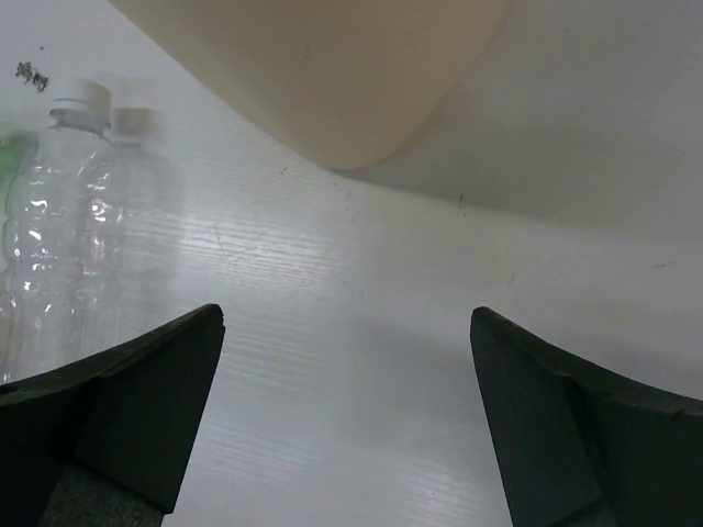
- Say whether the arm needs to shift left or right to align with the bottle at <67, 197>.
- Left
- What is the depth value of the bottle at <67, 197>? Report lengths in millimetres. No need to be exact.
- 300 mm
